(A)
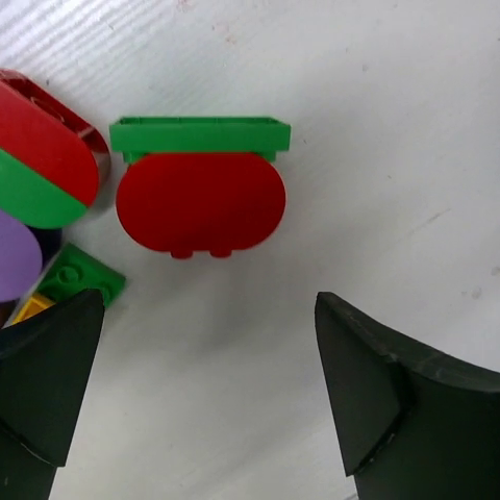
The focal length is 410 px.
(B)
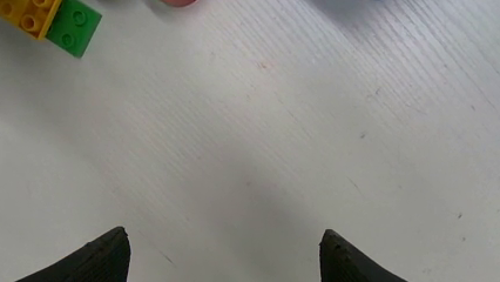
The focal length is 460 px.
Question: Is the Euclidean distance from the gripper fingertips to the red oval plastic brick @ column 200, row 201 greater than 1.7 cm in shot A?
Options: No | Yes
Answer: Yes

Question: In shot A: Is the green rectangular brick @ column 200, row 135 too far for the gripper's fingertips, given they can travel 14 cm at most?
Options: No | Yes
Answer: No

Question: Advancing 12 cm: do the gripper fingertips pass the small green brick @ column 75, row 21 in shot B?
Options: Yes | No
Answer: No

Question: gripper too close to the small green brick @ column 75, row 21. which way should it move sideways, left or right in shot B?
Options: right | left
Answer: right

